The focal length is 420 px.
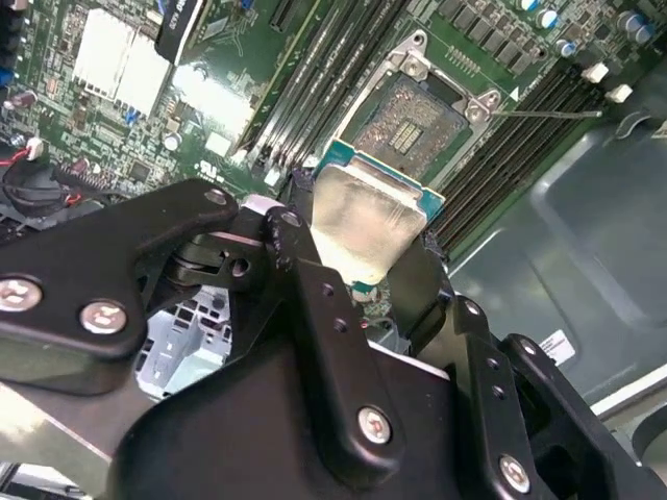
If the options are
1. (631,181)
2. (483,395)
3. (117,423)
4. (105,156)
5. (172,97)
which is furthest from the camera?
(105,156)

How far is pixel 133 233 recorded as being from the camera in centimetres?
7.9

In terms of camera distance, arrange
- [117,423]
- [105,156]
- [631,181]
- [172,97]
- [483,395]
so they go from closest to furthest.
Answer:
[117,423]
[483,395]
[631,181]
[172,97]
[105,156]

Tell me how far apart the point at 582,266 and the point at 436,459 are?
0.604 ft

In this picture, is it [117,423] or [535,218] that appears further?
[535,218]

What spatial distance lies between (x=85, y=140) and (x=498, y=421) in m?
0.279

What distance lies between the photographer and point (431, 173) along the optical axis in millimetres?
265

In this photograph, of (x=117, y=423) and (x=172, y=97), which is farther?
(x=172, y=97)

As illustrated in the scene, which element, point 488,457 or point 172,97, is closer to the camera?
point 488,457

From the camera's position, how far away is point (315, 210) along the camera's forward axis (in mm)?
144

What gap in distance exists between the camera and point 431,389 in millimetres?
86

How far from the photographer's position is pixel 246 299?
108mm

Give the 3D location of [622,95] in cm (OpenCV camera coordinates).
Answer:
(15.7, -8.2, 22.0)

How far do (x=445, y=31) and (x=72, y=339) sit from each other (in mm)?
230

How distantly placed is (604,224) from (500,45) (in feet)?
0.364

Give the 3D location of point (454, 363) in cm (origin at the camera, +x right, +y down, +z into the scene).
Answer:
(2.9, 2.7, 9.6)

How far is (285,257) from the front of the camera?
0.314 feet

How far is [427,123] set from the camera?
9.64 inches

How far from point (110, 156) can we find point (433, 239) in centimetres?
21.9

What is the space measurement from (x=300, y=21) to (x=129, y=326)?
0.674 feet

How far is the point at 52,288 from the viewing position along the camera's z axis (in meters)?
0.060

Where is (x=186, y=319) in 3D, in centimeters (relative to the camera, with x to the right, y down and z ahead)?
(-11.4, 5.6, 32.4)

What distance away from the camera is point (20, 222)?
0.274 metres
